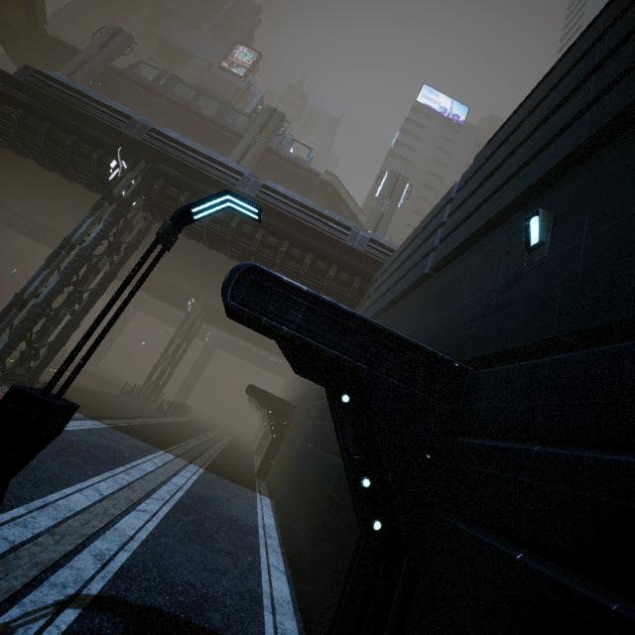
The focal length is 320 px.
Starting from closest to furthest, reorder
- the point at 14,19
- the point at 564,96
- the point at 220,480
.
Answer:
the point at 564,96
the point at 220,480
the point at 14,19

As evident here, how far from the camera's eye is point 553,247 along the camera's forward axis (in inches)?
174

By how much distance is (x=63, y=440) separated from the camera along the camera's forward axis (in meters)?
10.6

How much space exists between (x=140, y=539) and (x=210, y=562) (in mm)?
1625

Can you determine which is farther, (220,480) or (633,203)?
(220,480)

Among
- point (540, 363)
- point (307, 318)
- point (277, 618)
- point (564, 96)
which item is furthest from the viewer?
point (277, 618)

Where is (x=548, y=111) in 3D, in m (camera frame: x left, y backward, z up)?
(-4.38, -6.02, 3.91)

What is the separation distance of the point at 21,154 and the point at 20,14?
26.9m

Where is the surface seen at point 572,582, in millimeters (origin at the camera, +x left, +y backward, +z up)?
(-1815, -2256, -1886)

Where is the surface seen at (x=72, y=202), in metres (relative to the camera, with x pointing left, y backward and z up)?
(19.50, -25.31, 9.14)

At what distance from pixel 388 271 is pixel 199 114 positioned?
1187 inches

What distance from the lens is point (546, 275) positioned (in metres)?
4.30

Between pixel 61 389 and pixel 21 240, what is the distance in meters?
52.9

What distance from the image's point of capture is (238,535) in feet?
30.8

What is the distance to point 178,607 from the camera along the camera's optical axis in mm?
5227

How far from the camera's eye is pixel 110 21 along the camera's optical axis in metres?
63.3

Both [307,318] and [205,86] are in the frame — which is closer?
[307,318]

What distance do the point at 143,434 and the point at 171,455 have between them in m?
3.13

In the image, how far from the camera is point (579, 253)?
3902 mm

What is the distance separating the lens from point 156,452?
14508 mm

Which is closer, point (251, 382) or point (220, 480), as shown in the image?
point (220, 480)

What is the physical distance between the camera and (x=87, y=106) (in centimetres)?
1520

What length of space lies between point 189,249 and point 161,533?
2042 cm
